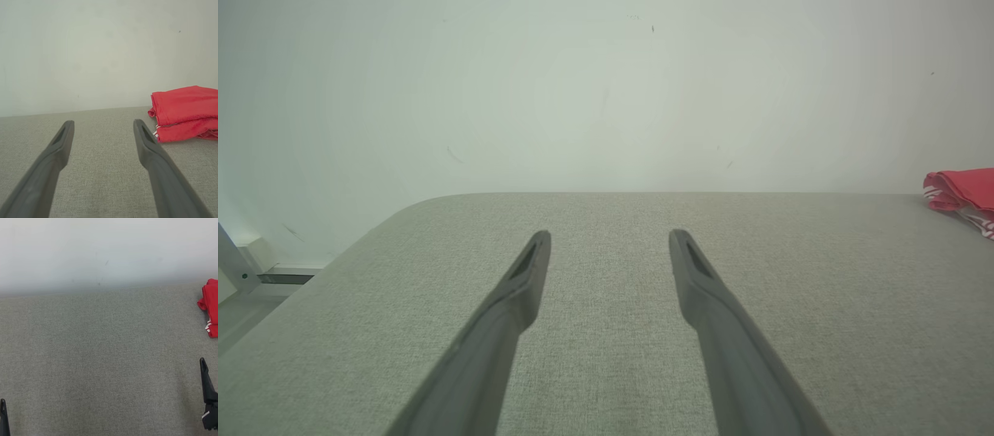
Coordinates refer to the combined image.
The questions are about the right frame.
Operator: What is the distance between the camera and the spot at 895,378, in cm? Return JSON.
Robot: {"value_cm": 19.9}
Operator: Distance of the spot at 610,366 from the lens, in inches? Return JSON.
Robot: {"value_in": 8.3}
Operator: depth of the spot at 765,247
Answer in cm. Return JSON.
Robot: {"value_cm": 32.8}
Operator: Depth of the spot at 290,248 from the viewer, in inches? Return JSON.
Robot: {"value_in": 27.9}
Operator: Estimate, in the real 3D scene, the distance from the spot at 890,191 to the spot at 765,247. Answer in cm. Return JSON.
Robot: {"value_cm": 62.8}
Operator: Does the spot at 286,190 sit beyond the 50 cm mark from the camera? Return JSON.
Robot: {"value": true}
